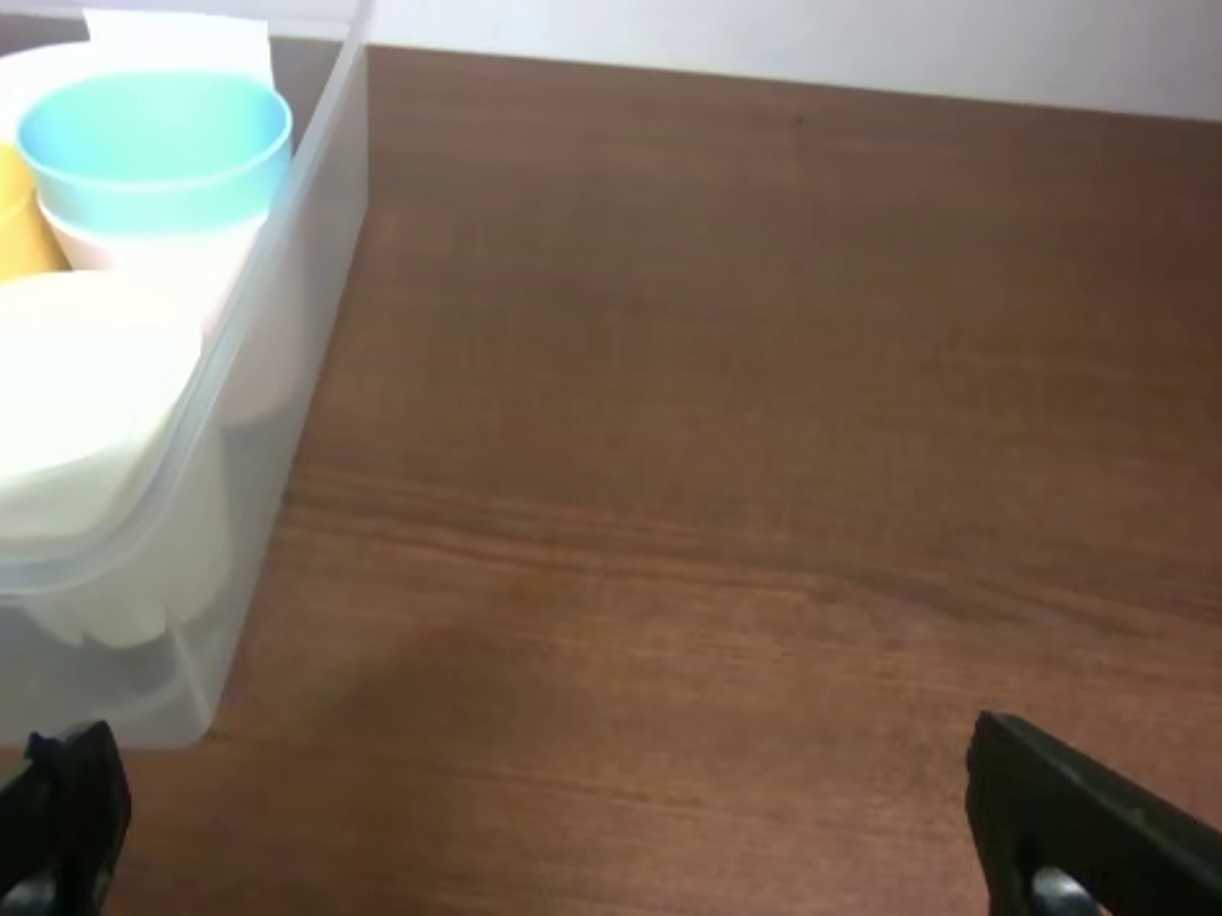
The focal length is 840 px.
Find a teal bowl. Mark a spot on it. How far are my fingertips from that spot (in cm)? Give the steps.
Where the fingertips would meet: at (525, 767), depth: about 9.5 cm
Teal bowl: at (155, 145), depth: about 26.6 cm
Ahead = object depth - fingertip depth = 26.6 - 9.5 = 17.1 cm
Right of the fingertips: about -11.9 cm
Down from the fingertips: about -13.6 cm
Distance = sqrt(ahead^2 + right^2 + down^2) = sqrt(17.1^2 + (-11.9)^2 + (-13.6)^2) = 24.9 cm
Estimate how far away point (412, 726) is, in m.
0.24
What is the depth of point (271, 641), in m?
0.25
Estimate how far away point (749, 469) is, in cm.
31.2
